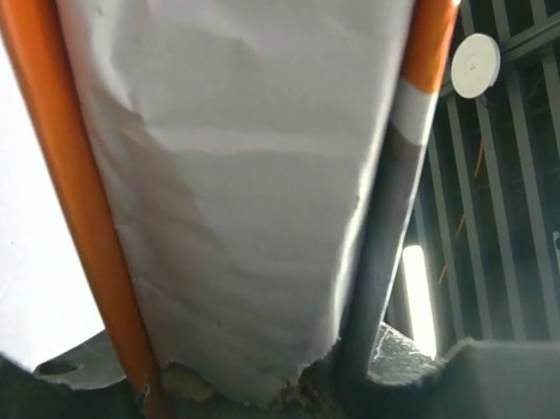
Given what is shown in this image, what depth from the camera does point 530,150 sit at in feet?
5.649

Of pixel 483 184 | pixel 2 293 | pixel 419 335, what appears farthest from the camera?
pixel 419 335

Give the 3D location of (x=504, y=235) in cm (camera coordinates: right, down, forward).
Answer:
(77.1, 8.9, 181.0)

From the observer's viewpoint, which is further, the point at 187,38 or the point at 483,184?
the point at 483,184

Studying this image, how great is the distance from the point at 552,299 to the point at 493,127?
1.996 feet

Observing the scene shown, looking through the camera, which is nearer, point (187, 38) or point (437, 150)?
point (187, 38)

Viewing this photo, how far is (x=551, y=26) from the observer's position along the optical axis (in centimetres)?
163.6

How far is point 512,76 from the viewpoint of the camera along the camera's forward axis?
1.757 metres

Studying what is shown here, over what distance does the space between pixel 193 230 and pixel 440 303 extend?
2.183 m

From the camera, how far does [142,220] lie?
65 mm

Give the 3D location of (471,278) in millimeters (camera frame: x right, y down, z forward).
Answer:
(727, 262, 1992)

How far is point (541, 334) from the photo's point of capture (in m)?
1.781

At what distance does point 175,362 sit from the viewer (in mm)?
77

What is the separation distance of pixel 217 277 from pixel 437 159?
2113 mm

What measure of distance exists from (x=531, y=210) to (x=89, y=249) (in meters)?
1.877

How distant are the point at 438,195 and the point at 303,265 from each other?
2110mm

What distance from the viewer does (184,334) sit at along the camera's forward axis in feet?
0.244

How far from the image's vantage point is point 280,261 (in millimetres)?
67

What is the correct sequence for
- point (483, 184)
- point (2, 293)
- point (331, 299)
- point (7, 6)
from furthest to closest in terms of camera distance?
1. point (483, 184)
2. point (2, 293)
3. point (331, 299)
4. point (7, 6)

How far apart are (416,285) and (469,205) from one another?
45.1 cm

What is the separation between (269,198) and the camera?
0.205ft

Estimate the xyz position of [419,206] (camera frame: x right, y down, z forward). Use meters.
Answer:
(0.578, -0.013, 2.186)

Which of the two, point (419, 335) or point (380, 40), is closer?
point (380, 40)
